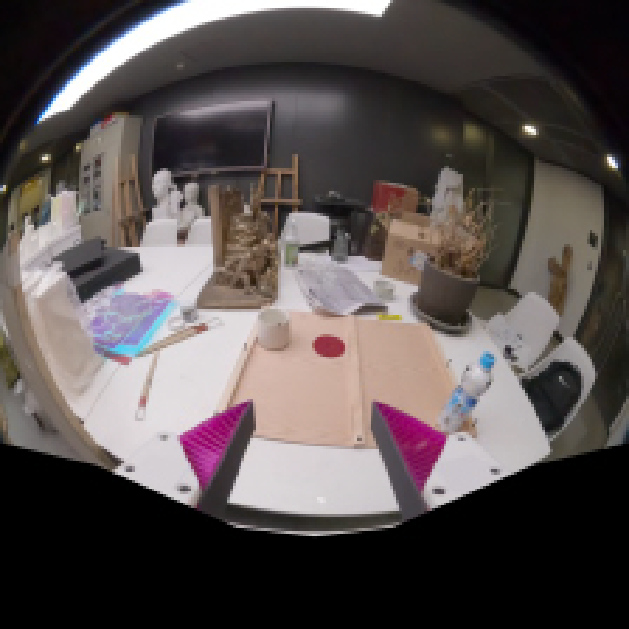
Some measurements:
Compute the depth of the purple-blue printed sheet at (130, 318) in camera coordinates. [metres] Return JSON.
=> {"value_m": 0.615}
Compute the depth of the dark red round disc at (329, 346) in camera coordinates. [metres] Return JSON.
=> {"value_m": 0.669}
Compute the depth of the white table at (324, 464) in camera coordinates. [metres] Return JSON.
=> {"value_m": 0.382}
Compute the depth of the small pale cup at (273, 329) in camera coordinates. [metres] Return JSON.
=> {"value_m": 0.599}
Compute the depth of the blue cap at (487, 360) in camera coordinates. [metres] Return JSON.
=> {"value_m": 0.351}
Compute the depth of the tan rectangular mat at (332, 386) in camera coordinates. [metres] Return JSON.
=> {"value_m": 0.549}
